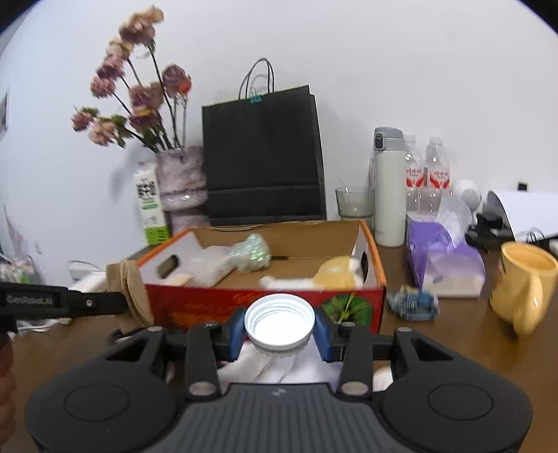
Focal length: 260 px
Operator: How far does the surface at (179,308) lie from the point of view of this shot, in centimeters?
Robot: About 27.9 cm
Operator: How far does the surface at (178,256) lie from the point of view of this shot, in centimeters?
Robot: About 43.1 cm
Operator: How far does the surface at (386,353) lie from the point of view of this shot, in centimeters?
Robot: About 8.6 cm
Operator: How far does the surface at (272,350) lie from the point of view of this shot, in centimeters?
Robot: About 11.5 cm
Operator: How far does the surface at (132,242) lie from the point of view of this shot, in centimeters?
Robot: About 81.8 cm
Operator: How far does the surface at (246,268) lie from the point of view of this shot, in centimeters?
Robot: About 42.6 cm
